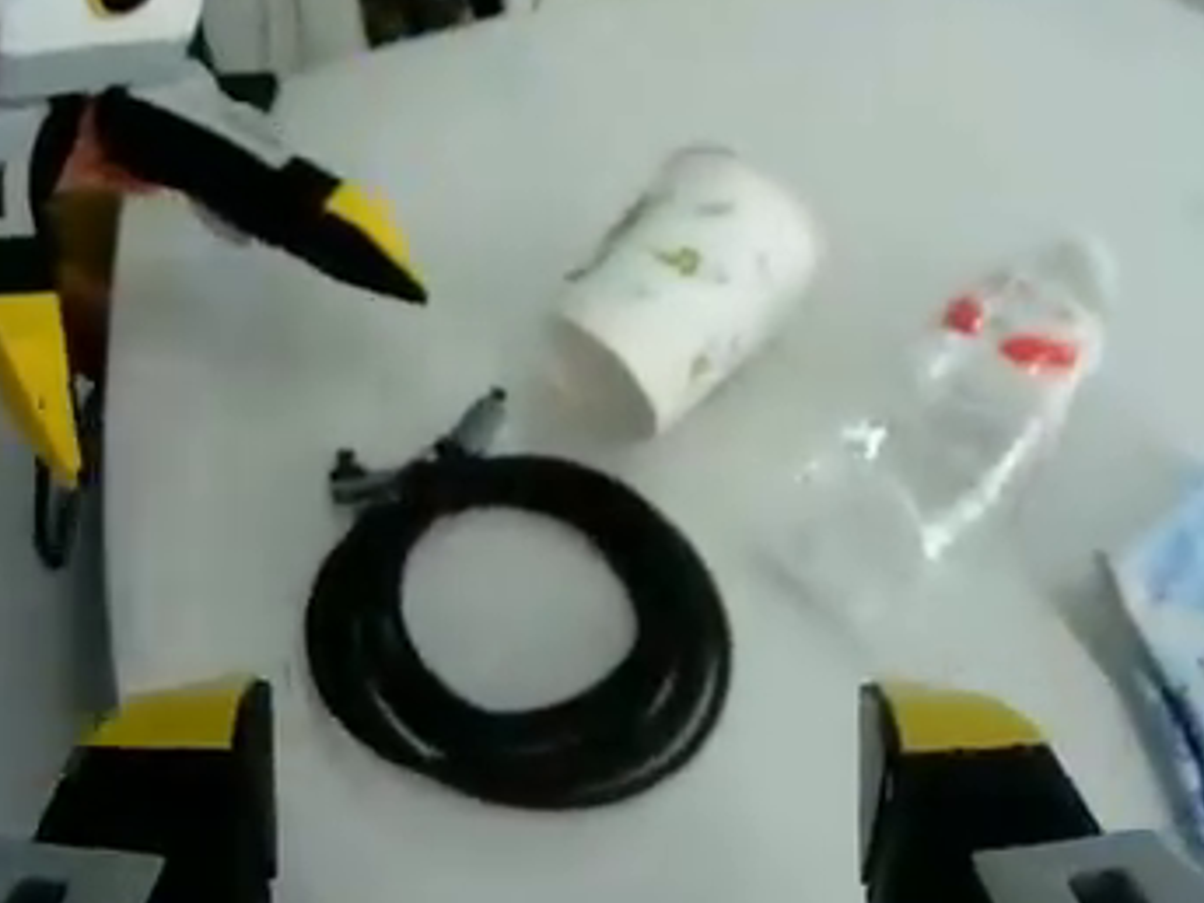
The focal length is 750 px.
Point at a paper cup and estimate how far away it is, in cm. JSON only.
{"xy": [708, 260], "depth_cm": 21.5}
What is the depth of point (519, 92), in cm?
44.2
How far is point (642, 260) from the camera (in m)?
0.21
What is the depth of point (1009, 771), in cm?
7.4
